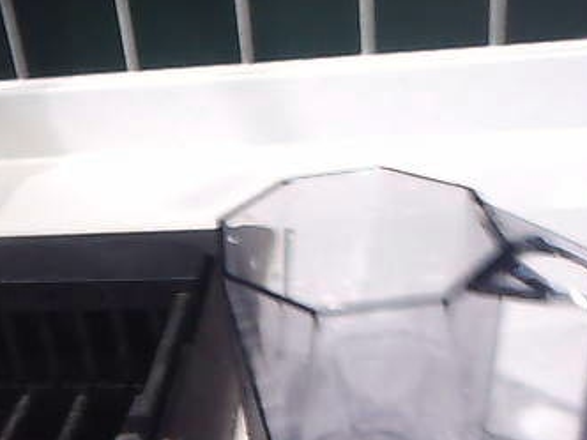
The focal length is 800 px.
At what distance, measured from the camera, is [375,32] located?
0.501 m

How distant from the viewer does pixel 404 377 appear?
20.5 centimetres

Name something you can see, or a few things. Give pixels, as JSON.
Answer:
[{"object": "clear faceted glass mug", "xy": [391, 375]}]

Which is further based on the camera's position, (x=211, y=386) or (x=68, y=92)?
(x=68, y=92)

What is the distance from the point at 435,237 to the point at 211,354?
133mm

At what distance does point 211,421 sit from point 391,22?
291 mm

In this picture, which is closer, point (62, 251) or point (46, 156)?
point (62, 251)

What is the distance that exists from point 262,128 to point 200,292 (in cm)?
16.7

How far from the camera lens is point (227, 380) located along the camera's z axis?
0.325 m

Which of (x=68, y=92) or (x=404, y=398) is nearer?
(x=404, y=398)

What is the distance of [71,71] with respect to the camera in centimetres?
52.5

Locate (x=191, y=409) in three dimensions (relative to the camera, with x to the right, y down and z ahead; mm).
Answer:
(-39, 72, 312)

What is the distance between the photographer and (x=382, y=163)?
500 millimetres

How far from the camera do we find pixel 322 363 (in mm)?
204

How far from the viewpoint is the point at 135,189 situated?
49.5 centimetres

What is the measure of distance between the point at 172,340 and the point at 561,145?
0.274 meters

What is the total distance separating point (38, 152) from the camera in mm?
541

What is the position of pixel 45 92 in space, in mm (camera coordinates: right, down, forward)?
(-165, -84, 520)
